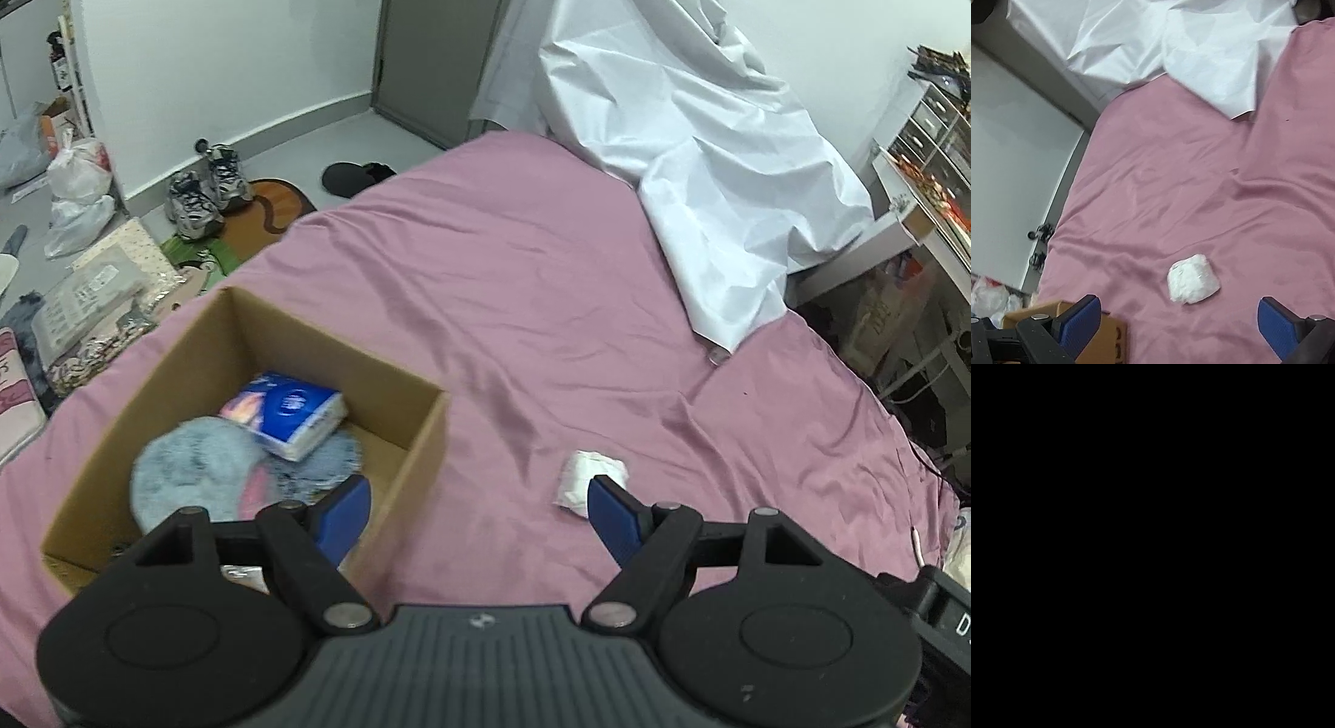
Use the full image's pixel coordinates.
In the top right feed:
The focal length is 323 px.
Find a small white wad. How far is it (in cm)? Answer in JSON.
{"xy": [1193, 280], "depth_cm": 28.8}
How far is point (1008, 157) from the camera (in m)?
1.33
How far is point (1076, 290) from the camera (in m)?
0.43
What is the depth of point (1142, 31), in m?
0.57
